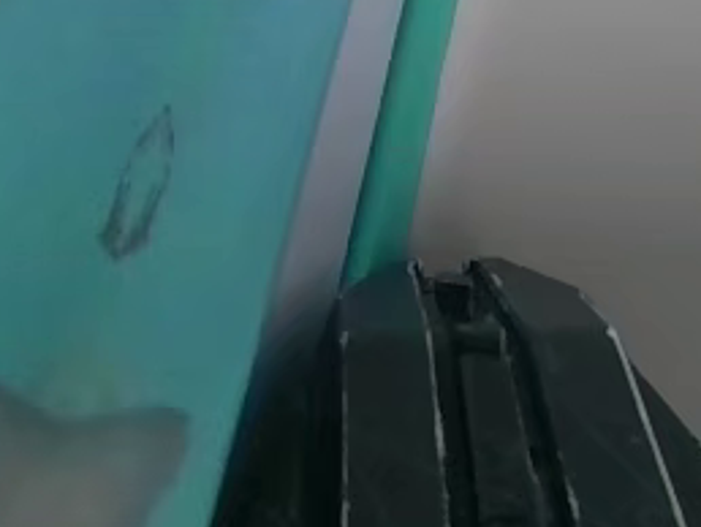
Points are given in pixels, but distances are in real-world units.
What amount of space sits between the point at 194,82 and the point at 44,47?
0.045 ft

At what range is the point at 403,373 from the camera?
0.229 feet

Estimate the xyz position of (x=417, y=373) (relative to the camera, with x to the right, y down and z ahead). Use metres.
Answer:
(0.004, 0.007, 0.070)

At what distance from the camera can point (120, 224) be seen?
0.078 metres

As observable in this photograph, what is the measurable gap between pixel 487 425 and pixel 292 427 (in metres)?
0.013

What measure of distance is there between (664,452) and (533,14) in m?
0.068

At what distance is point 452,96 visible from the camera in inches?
4.64

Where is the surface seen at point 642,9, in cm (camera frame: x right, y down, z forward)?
(3.3, -2.9, 12.1)

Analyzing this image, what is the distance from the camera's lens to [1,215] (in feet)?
0.260

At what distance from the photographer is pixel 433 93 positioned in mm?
118

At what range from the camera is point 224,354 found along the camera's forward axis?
7.2cm

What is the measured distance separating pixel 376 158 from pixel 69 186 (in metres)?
0.038

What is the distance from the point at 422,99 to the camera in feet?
0.382

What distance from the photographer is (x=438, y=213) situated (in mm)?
111

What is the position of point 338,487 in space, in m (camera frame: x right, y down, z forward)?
(-0.001, 0.013, 0.064)

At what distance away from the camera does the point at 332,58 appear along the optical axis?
0.084 meters
